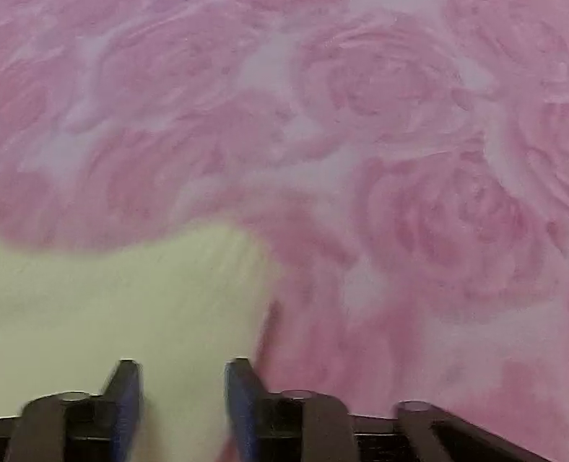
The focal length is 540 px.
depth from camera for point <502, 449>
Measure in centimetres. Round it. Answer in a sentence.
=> The camera is separated from point <502, 449> by 8 centimetres.
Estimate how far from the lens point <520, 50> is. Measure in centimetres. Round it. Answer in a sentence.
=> Point <520, 50> sits 33 centimetres from the camera.
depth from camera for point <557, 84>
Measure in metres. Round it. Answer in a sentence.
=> The camera is separated from point <557, 84> by 0.31 metres.
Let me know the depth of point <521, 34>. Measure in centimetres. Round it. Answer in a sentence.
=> The camera is separated from point <521, 34> by 35 centimetres.
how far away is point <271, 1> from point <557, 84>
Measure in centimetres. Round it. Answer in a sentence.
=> In the real scene, point <557, 84> and point <271, 1> are separated by 22 centimetres, point to point.
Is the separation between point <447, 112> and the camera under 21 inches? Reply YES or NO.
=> YES
